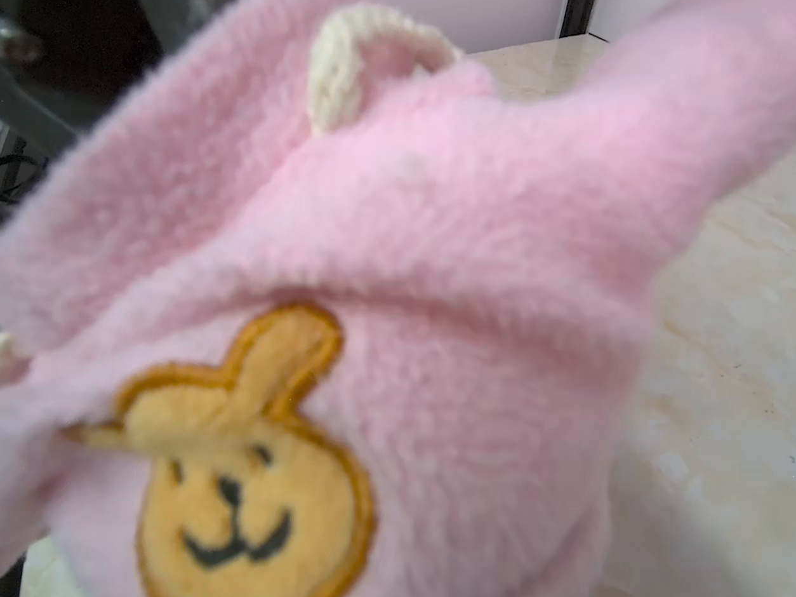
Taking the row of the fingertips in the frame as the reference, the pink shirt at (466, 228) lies above it.
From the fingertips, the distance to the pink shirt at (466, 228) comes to 0.07 meters.
